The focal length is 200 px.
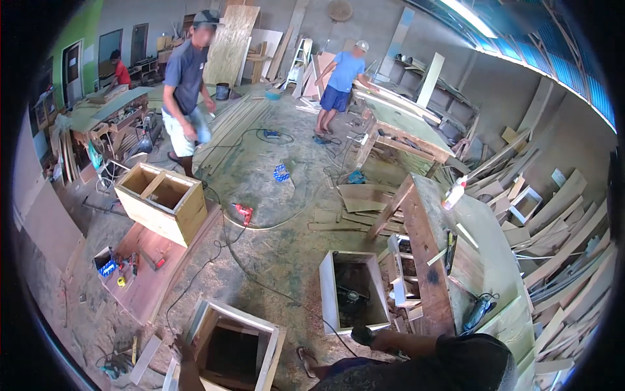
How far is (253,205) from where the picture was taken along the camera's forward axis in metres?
1.80

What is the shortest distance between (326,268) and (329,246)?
0.40 m

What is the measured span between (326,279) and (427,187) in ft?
3.22

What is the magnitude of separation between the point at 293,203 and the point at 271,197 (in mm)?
228

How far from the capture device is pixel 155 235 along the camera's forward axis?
1.17m

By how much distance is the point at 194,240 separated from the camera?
1.29 meters

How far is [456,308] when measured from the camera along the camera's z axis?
675mm

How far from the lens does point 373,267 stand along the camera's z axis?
1.40m

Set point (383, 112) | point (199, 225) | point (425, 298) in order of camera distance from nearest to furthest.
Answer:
1. point (425, 298)
2. point (199, 225)
3. point (383, 112)

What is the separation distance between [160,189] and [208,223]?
638 millimetres

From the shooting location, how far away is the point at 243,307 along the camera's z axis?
1136 millimetres

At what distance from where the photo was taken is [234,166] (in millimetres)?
2065

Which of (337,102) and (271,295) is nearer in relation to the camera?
(271,295)

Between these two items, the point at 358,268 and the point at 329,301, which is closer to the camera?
the point at 329,301

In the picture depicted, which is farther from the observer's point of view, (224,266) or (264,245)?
(264,245)

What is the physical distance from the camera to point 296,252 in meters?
1.59

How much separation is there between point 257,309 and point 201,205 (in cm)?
84.9

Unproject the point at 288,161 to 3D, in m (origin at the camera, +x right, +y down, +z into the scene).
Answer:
(-0.383, -0.441, 2.399)

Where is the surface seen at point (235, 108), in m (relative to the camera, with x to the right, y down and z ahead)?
(-1.664, -1.767, 3.399)

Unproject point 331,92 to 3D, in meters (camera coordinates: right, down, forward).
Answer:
(0.181, -1.573, 2.685)

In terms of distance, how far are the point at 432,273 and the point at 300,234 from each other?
1.11 metres

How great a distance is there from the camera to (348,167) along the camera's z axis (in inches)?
102.30

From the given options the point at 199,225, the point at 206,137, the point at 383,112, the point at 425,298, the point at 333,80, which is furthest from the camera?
the point at 333,80
